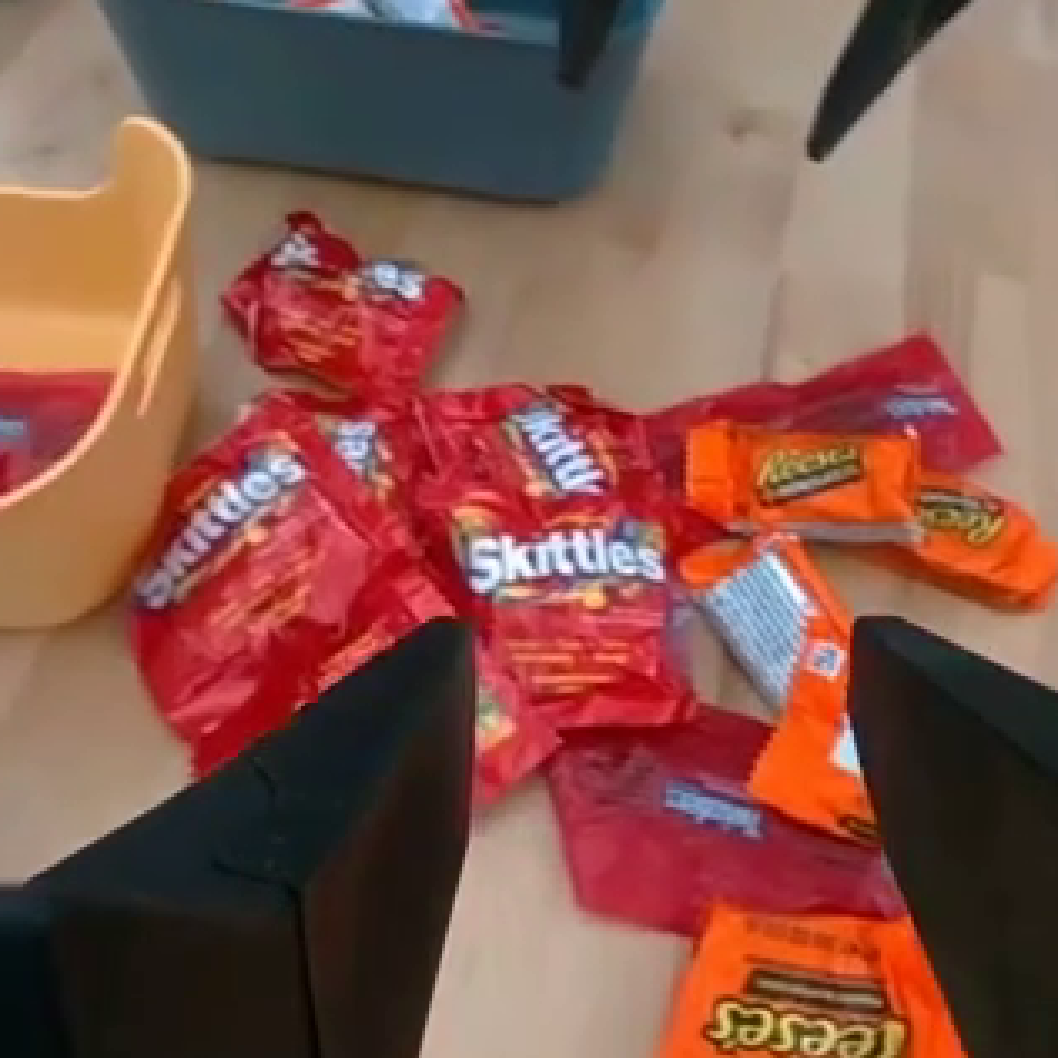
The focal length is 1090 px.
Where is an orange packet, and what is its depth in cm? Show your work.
Position in the image: (821, 487)
Edge pixels: (688, 474), (915, 492)
Apparent span = sqrt((915 - 688)^2 + (492 - 474)^2) = 228 px
True span: about 6.9 cm
Distance = focal length * true span / apparent span = 1090 * 6.9 / 228 = 33.0 cm
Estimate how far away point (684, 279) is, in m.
0.401
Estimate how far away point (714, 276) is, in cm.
40.3
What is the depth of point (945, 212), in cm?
43.4
